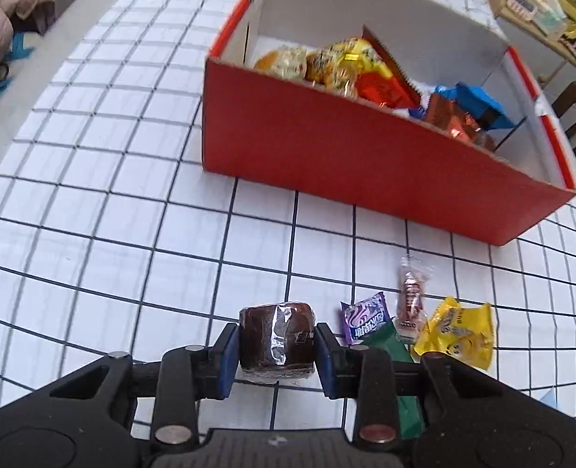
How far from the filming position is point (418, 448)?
0.173 feet

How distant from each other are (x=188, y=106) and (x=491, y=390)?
299 millimetres

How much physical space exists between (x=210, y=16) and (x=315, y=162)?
0.893 feet

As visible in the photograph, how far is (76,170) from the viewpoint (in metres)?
0.24

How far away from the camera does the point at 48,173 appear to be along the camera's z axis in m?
0.23

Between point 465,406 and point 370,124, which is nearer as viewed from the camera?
point 465,406

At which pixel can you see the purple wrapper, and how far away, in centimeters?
(366, 322), 22.8 centimeters

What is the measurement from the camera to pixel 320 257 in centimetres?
25.1

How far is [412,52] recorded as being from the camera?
34.1 centimetres

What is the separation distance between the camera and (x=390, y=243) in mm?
270

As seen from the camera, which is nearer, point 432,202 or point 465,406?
point 465,406

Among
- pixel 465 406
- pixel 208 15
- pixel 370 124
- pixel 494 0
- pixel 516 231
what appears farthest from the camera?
pixel 494 0

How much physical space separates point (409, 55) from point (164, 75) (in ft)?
0.88

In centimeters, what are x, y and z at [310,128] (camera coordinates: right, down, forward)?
(1.3, -6.3, 20.0)

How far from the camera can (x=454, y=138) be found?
0.18 meters

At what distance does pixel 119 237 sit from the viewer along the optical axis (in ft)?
0.74

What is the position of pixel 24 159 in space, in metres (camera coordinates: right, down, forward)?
(-0.226, -0.067, 0.232)

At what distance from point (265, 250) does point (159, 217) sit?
8.0 cm
